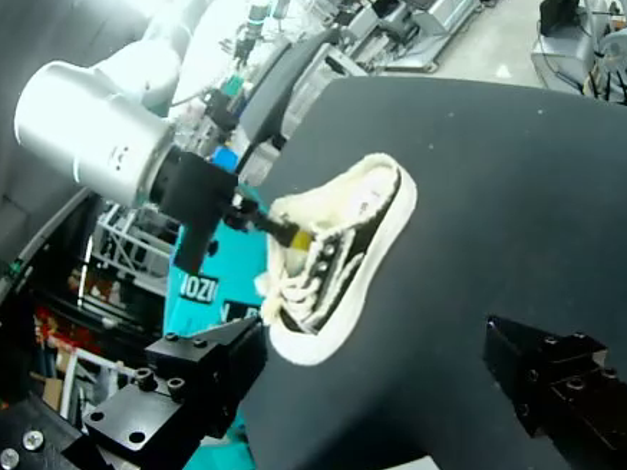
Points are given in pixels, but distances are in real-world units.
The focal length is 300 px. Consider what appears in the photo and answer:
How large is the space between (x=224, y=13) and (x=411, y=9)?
13.677 feet

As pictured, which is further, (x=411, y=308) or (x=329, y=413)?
(x=329, y=413)

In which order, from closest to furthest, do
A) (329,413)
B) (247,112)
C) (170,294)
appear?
(329,413) < (170,294) < (247,112)

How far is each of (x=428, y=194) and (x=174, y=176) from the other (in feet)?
0.88

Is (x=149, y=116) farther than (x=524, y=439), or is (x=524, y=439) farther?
(x=149, y=116)

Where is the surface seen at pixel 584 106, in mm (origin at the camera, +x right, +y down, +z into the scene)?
(251, -122, 181)

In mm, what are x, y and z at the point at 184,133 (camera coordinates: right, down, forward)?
(-2456, -1784, 5028)

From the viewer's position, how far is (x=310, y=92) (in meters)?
1.44

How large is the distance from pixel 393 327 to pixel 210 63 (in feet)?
18.57

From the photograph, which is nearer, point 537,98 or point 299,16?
point 537,98

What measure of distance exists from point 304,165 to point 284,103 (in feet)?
2.73

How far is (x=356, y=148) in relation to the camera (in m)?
0.50

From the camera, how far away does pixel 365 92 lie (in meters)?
0.57

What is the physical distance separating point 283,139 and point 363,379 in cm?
131.0

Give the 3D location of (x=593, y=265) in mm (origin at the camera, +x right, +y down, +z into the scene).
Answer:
(199, 27, 149)

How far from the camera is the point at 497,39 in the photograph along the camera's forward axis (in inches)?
49.54

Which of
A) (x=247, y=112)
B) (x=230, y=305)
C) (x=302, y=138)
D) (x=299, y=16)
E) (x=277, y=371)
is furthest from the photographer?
(x=299, y=16)

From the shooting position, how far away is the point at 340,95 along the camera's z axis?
2.216ft

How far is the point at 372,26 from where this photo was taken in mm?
2596

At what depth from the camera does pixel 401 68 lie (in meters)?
1.88

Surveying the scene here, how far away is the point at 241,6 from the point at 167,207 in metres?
5.67

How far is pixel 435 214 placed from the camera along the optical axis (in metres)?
0.30

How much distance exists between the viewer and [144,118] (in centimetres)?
24.0
